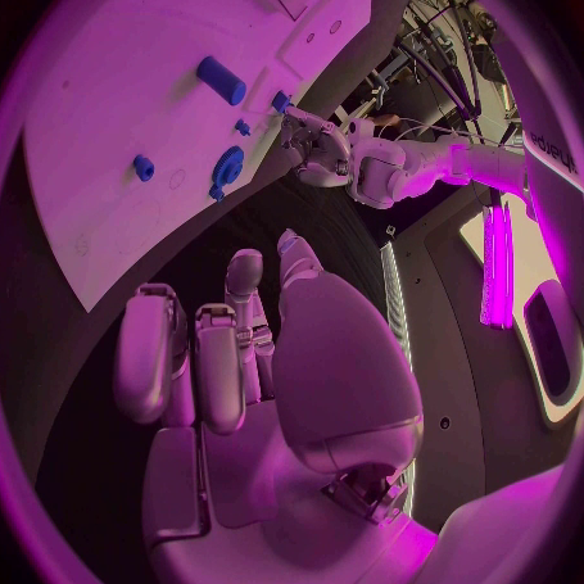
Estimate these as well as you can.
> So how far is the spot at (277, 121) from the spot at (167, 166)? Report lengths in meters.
0.23 m.
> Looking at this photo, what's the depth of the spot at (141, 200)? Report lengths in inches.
5 in.
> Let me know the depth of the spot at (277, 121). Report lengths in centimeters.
27 cm.
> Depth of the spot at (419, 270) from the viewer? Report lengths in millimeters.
1789 mm.
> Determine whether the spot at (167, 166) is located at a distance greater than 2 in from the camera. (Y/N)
Y.
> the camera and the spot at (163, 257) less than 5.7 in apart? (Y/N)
N.
